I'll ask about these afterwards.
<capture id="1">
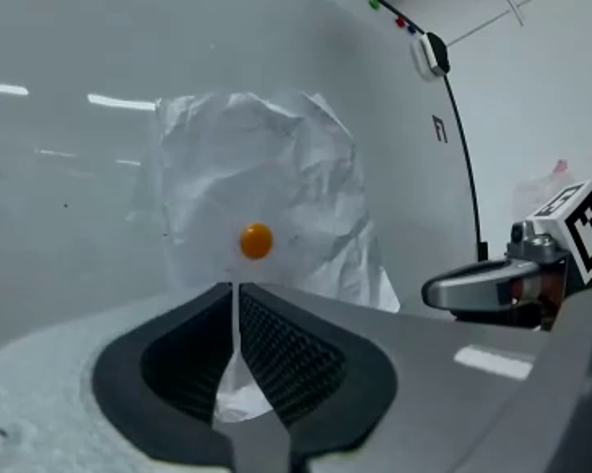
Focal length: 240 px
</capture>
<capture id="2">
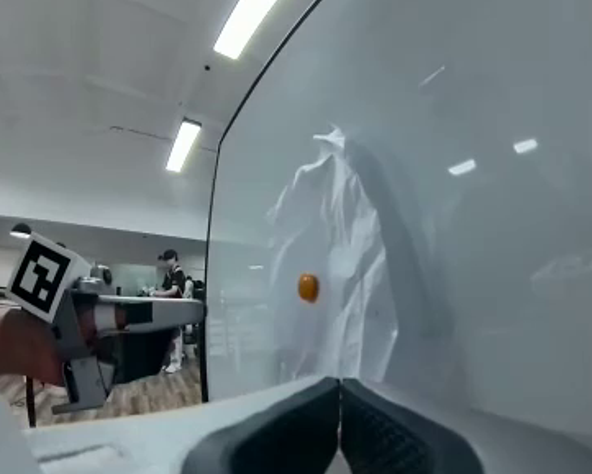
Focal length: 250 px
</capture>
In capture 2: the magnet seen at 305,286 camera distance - 10.5 in.
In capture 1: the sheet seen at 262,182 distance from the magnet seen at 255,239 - 2.2 in.
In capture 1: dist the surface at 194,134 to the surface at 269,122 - 3.2 in.
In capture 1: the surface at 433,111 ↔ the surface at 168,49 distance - 21.4 in.
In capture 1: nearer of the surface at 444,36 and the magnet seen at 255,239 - The magnet seen at 255,239.
